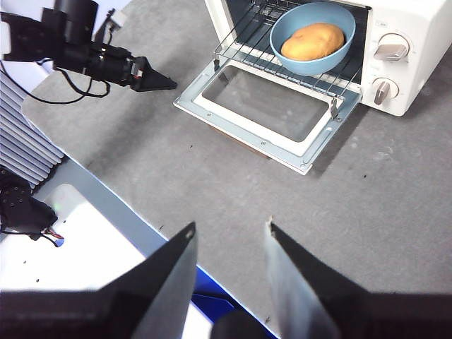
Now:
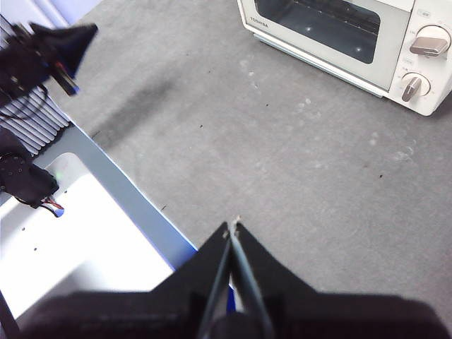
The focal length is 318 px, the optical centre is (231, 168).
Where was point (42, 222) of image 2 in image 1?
[42, 253]
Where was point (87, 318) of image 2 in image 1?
on the gripper
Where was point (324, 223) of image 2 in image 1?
[316, 226]
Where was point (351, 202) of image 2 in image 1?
[340, 203]
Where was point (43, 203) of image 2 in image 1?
[43, 234]
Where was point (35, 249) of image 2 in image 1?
[37, 280]
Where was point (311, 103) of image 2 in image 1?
[292, 114]
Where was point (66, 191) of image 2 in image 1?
[64, 221]
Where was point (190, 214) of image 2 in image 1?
hidden
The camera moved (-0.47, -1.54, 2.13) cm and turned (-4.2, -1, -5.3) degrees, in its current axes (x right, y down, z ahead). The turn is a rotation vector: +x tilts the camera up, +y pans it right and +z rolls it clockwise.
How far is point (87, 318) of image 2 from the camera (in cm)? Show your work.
Same point in image 1: it moves with the camera, so can't triangulate
Depth by eye ≈ 5.2 cm
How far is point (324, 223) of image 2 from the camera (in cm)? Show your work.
Same point in image 1: (316, 226)
Lens distortion: small
Corrected for the turn = (316, 226) rotated by (4.2, 1, 5.3) degrees = (316, 210)
Parallax in y = 210 - 223 = -13 px
Pixels from centre = 210 - 168 = 42 px
Depth = (focal length · move down - pixels from centre · move ahead) / parallax = (318 · (-1.54) - 42 · 2.13) / (-13) = (-489.72 - 89.46) / (-13) = -579.18 / (-13) = 44.6 cm
